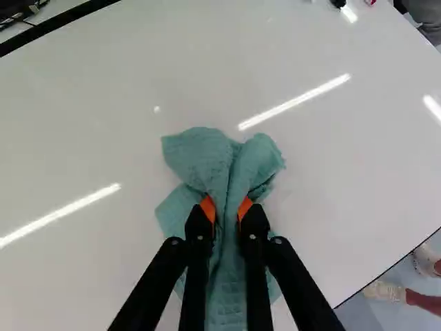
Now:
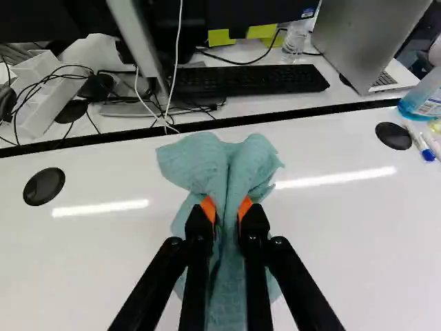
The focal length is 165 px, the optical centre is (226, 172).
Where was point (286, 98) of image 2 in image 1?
out of view
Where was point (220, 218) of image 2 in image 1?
moved
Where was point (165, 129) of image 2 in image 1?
out of view
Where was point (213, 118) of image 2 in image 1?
[29, 27]
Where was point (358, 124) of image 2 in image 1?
out of view
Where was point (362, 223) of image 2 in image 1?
[223, 91]
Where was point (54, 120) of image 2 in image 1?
out of view
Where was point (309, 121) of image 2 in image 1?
out of view
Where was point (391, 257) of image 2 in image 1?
[257, 118]
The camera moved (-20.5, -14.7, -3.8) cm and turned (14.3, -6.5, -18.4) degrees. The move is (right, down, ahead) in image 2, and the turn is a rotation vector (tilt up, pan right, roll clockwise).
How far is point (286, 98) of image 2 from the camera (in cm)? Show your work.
In image 1: out of view, so can't triangulate
Depth by eye ≈ 46.4 cm
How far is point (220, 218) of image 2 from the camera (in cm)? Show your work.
In image 1: it moved, so can't triangulate
Depth by eye ≈ 13.1 cm
